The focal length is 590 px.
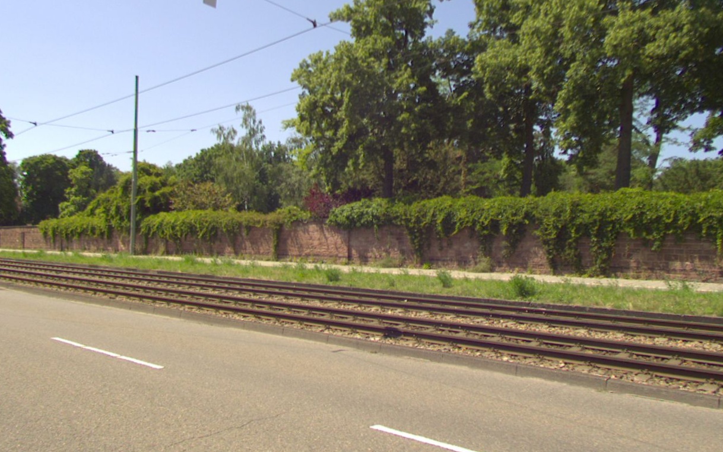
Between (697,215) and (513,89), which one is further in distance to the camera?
(513,89)

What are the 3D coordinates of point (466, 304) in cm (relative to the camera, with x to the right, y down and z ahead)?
(210, 154, 1210)

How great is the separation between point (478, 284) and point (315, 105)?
16743 mm

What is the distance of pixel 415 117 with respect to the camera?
88.1 feet

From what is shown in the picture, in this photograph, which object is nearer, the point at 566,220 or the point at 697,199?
the point at 697,199

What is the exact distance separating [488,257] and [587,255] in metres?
3.55

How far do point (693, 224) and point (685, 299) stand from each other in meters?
7.76

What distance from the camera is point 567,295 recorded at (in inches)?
532

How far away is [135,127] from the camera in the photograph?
126 feet

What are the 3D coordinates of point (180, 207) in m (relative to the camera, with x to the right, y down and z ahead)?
(-11.67, -1.14, 37.33)

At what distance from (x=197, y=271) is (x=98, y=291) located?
715cm

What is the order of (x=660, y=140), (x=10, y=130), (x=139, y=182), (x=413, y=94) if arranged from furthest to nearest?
(x=10, y=130)
(x=660, y=140)
(x=139, y=182)
(x=413, y=94)

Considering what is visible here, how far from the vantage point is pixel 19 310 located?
11125 millimetres

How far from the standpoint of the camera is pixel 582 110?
2238 cm

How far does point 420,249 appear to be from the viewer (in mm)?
24819

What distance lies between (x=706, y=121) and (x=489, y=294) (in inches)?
787

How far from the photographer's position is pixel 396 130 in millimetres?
26463

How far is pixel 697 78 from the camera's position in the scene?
21771 mm

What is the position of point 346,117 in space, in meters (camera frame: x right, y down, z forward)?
(-0.69, -4.76, 26.61)

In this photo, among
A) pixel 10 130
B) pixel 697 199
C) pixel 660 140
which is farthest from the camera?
pixel 10 130

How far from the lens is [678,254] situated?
754 inches

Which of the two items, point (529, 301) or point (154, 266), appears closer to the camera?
point (529, 301)

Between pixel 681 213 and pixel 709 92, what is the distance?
6.09m
